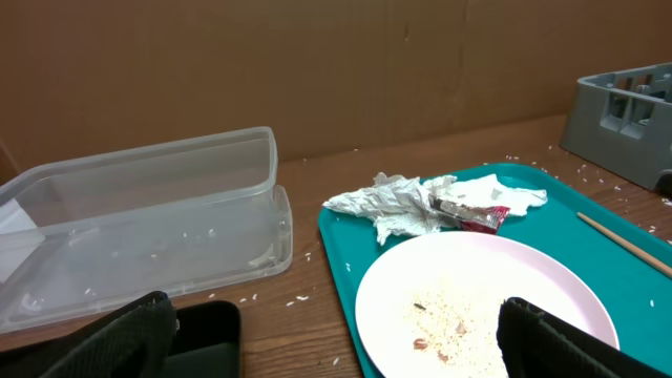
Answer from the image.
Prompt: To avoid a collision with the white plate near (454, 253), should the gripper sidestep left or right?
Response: Left

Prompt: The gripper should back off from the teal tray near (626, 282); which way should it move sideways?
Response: Left

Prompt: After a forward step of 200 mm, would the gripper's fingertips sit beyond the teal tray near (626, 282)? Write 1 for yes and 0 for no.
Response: 1

